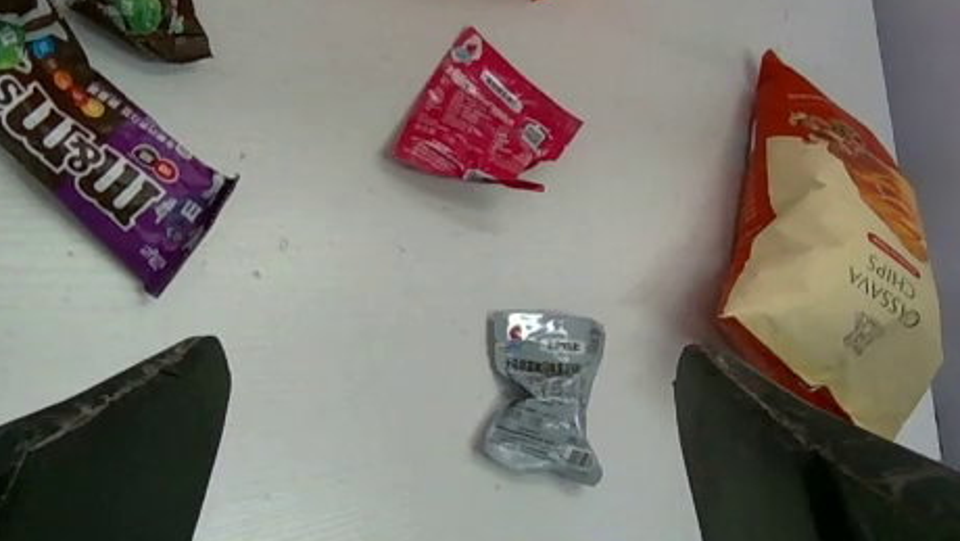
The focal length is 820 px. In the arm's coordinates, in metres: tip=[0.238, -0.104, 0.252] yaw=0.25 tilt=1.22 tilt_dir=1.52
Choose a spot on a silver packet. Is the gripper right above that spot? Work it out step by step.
Silver packet: at (543, 395)
Where the gripper would land: (98, 411)
Offset right in the picture ≈ 0.224 m
Offset up in the picture ≈ 0.017 m
Picture right, in the arm's axes = (cos(yaw), sin(yaw)) = (cos(0.25), sin(0.25)) = (0.969, 0.247)
Picture up, in the arm's axes = (-sin(yaw), cos(yaw)) = (-0.247, 0.969)
Move = offset right × picture right + offset up × picture up = 0.224 × (0.969, 0.247) + 0.017 × (-0.247, 0.969) = (0.213, 0.072) m
Goal = tip + move = (0.238, -0.104) + (0.213, 0.072) = (0.451, -0.032) m
Length of the move = √(0.213² + 0.072²) = 0.225 m
Lined up (within 0.02 m)? 0.225 ≥ 0.02, so no
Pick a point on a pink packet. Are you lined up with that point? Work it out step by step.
Pink packet: at (485, 120)
Where the gripper would land: (98, 411)
Offset right in the picture ≈ 0.182 m
Offset up in the picture ≈ 0.167 m
Picture right, in the arm's axes = (cos(yaw), sin(yaw)) = (cos(0.25), sin(0.25)) = (0.969, 0.247)
Picture up, in the arm's axes = (-sin(yaw), cos(yaw)) = (-0.247, 0.969)
Move = offset right × picture right + offset up × picture up = 0.182 × (0.969, 0.247) + 0.167 × (-0.247, 0.969) = (0.135, 0.207) m
Goal = tip + move = (0.238, -0.104) + (0.135, 0.207) = (0.373, 0.103) m
Length of the move = √(0.135² + 0.207²) = 0.247 m
Lined up (within 0.02 m)? 0.247 ≥ 0.02, so no
